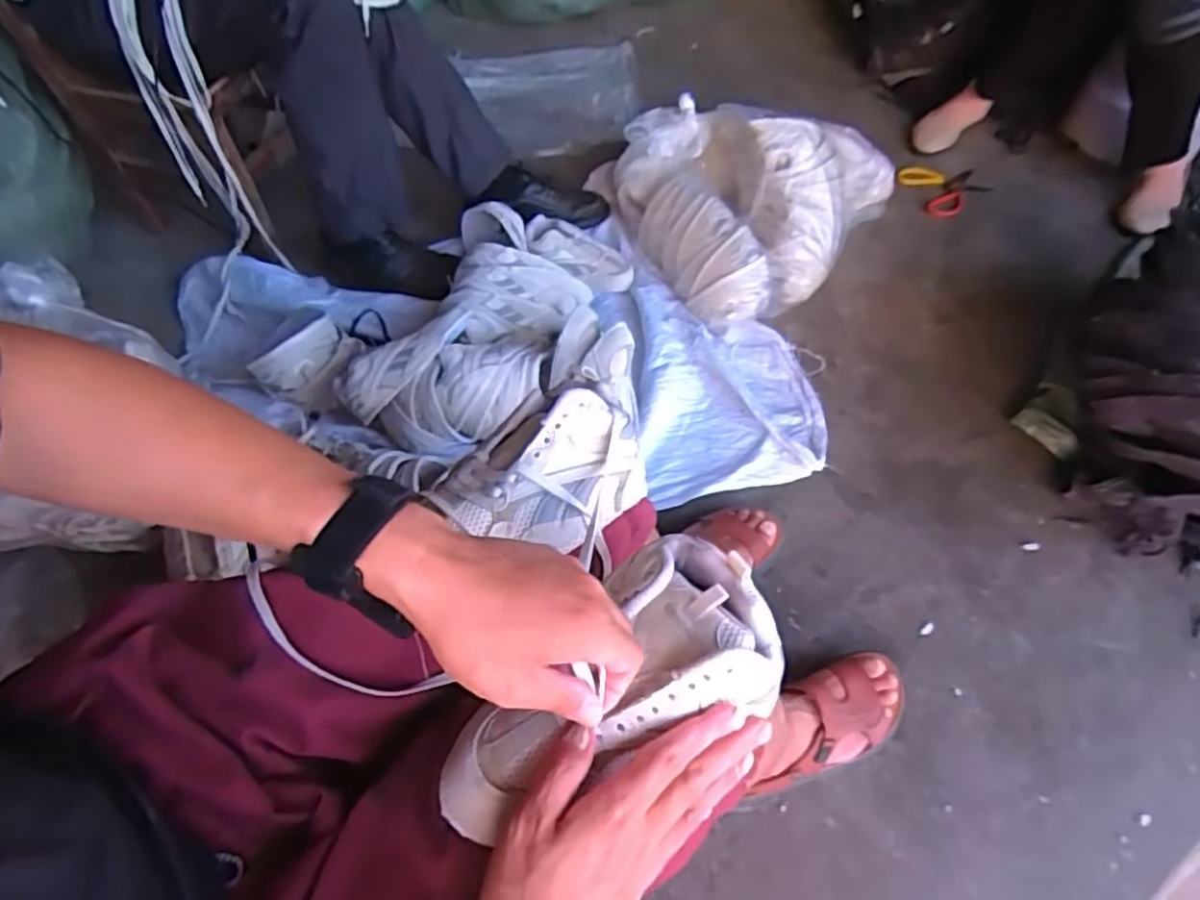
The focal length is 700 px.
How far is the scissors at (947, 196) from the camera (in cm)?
136.3
